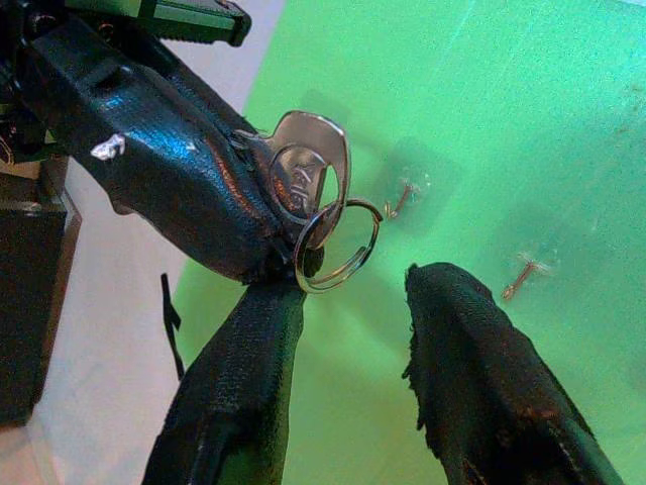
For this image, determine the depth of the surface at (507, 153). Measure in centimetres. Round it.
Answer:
22 centimetres
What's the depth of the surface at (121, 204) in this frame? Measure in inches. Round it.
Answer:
3 inches
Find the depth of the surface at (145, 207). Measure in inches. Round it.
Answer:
3 inches
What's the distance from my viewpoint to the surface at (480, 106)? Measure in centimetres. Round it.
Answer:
23 centimetres
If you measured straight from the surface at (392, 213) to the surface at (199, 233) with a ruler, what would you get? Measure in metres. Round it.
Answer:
0.20 metres
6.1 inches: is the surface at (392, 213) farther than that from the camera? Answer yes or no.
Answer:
yes
